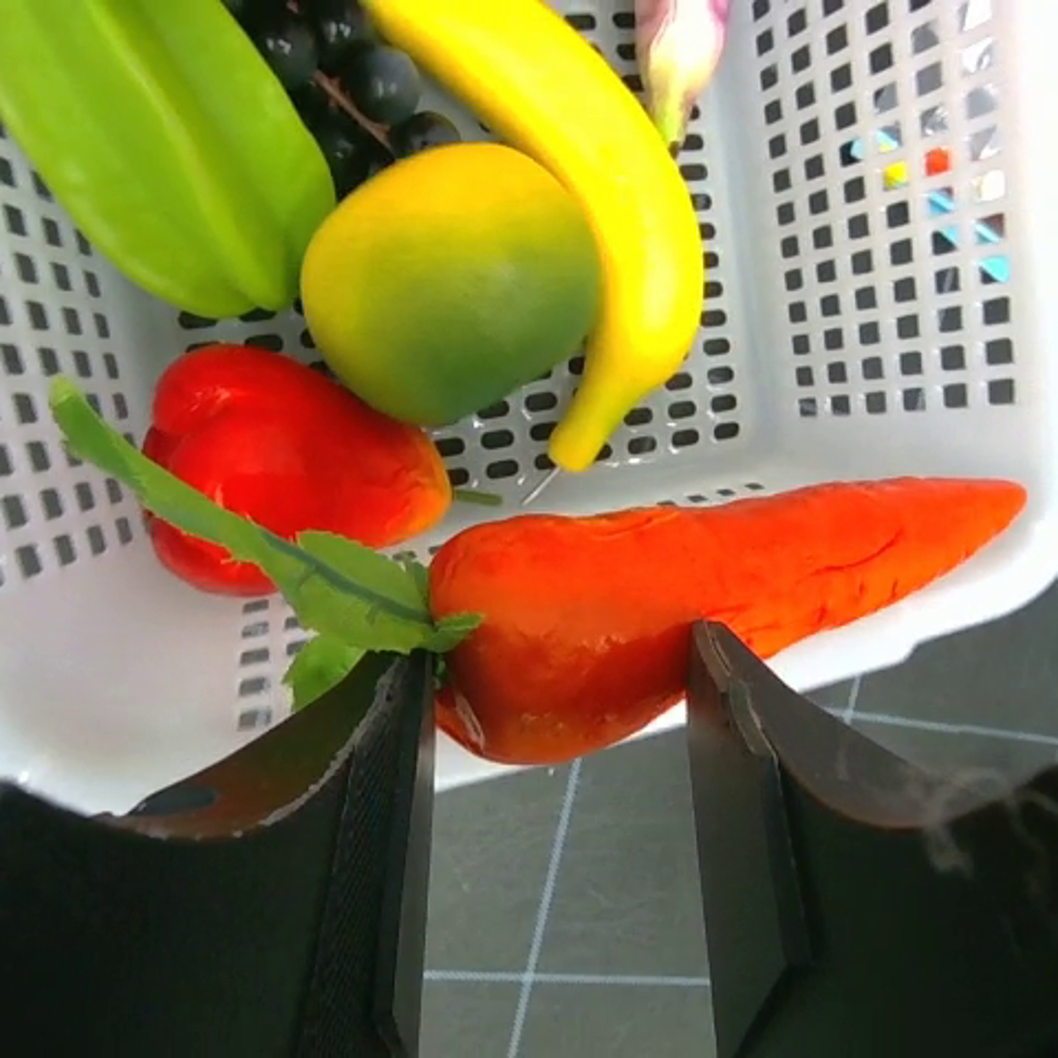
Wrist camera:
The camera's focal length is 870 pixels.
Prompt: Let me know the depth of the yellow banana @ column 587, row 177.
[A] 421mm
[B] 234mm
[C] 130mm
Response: [B] 234mm

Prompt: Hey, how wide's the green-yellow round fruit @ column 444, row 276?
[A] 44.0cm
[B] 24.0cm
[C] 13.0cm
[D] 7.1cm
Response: [D] 7.1cm

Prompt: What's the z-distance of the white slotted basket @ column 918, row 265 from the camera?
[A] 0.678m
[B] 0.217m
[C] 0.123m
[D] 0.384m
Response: [B] 0.217m

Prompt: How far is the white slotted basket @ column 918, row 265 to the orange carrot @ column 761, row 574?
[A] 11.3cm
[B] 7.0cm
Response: [A] 11.3cm

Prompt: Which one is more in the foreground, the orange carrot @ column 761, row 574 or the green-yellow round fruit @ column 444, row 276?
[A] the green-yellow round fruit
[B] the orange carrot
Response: [B] the orange carrot

